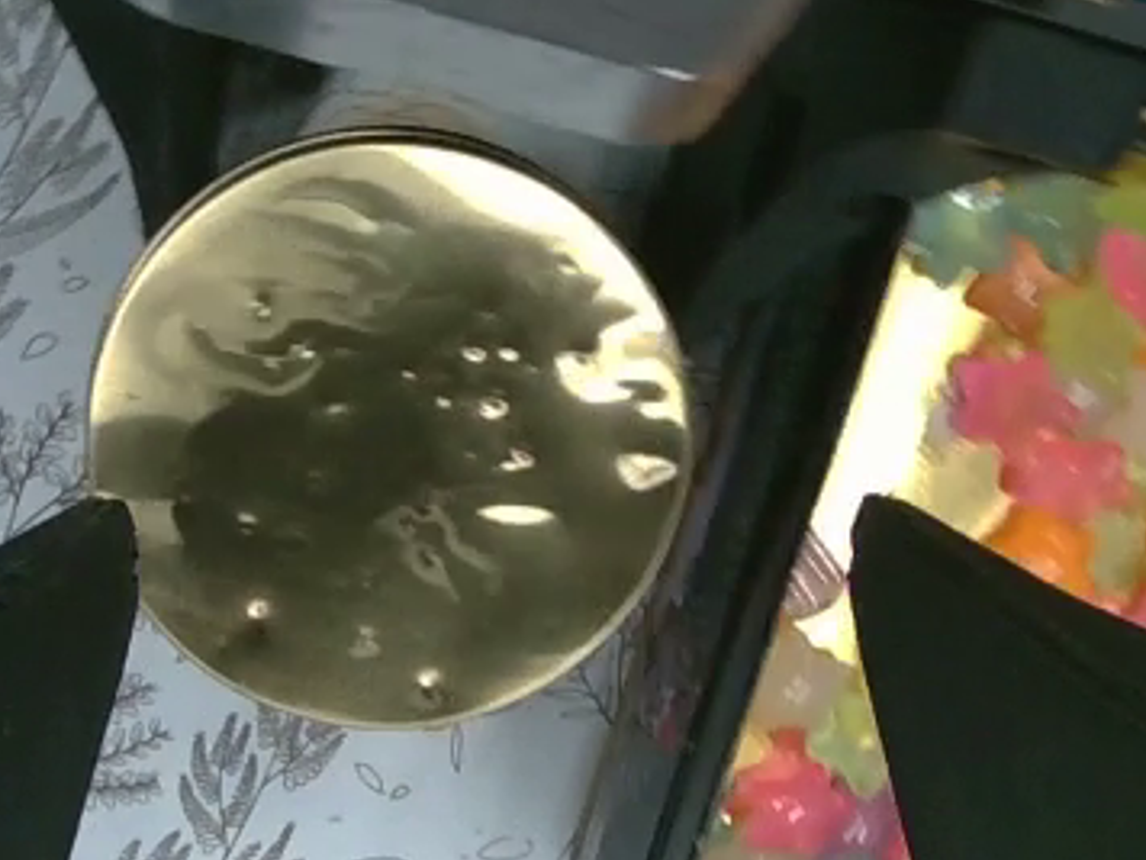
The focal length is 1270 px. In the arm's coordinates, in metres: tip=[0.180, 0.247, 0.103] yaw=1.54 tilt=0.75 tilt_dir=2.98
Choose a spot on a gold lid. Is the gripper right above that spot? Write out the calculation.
Gold lid: pixel (391, 439)
Going straight down, the gripper lands at: (471, 481)
Error right in the picture: about -0.011 m
Error up in the picture: about 0.007 m
Picture right, in the arm's axes = (cos(yaw), sin(yaw)) = (cos(1.54), sin(1.54)) = (0.031, 1.000)
Picture up, in the arm's axes = (-sin(yaw), cos(yaw)) = (-1.000, 0.031)
Move = error right * picture right + error up * picture up = -0.011 * (0.031, 1.000) + 0.007 * (-1.000, 0.031) = (-0.007, -0.011) m
New position = tip + move = (0.180, 0.247) + (-0.007, -0.011) = (0.173, 0.236) m
Length of the move = sqrt((-0.007)^2 + (-0.011)^2) = 0.013 m
Lined up (within 0.02 m)? 0.013 < 0.02, so yes
